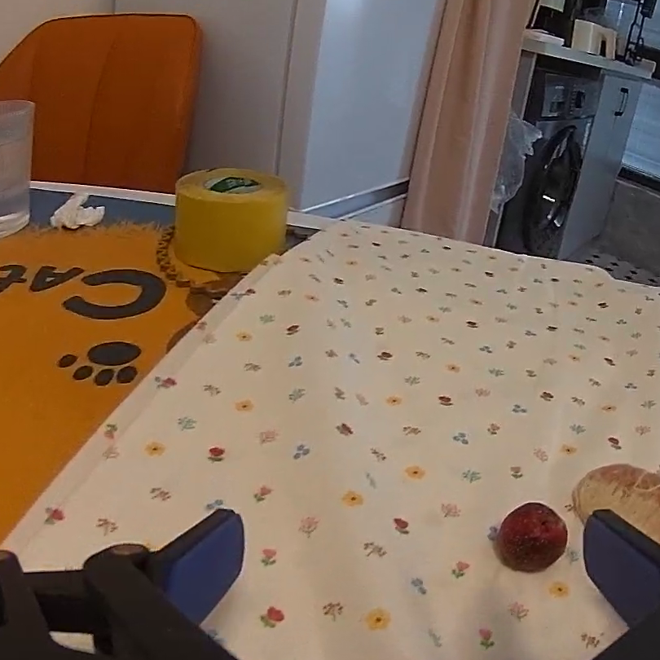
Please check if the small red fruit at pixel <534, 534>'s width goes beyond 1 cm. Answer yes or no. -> yes
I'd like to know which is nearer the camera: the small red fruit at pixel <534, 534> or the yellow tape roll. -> the small red fruit
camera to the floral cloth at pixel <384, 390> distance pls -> 29.7 cm
